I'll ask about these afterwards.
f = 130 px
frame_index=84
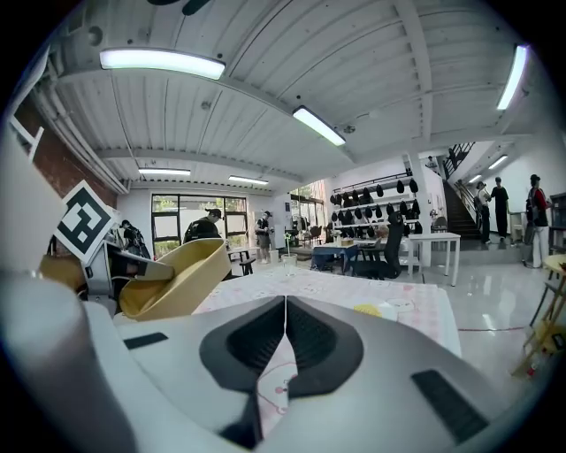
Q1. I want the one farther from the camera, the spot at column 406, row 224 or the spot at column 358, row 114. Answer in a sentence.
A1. The spot at column 406, row 224 lies farther out.

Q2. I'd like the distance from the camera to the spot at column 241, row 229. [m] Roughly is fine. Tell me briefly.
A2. About 5.1 meters.

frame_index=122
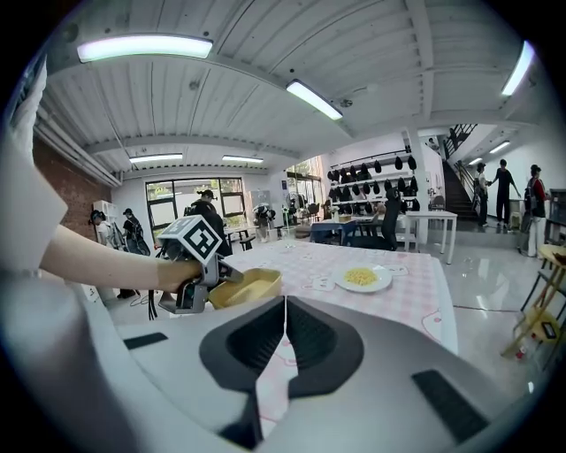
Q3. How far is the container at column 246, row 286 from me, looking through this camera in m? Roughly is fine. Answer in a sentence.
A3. I'd say 0.3 meters.

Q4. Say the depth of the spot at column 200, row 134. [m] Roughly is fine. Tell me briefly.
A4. Close to 2.3 meters.

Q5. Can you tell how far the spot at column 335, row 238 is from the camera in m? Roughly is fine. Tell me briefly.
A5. Depth: 2.5 meters.

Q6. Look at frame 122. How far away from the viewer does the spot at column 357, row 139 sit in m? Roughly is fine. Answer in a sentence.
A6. Its depth is about 3.0 meters.

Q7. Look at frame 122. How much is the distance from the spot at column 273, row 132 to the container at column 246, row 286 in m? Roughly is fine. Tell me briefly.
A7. Estimated: 3.6 meters.

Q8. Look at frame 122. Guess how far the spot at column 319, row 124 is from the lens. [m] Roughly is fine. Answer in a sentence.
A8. It's about 2.7 meters away.

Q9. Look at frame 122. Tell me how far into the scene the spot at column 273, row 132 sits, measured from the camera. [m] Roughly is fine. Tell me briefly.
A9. Maybe 2.9 meters.

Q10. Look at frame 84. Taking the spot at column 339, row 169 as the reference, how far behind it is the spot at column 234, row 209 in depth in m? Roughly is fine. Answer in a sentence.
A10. It's 1.2 meters deeper.

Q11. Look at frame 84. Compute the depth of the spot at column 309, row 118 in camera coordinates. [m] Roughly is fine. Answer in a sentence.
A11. The spot at column 309, row 118 sits about 1.6 meters away.

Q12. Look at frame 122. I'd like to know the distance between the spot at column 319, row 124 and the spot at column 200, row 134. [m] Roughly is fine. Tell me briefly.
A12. Roughly 2.8 meters in a straight line.

